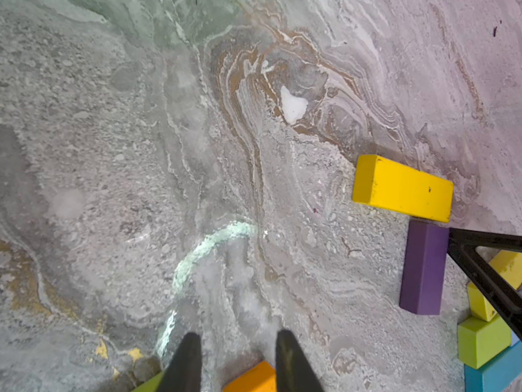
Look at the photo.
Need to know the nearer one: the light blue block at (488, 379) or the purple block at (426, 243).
The purple block.
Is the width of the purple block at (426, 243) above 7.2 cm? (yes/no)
No.
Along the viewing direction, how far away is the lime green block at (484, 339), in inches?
10.8 in.
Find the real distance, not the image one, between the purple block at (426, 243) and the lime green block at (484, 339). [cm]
11.8 cm.
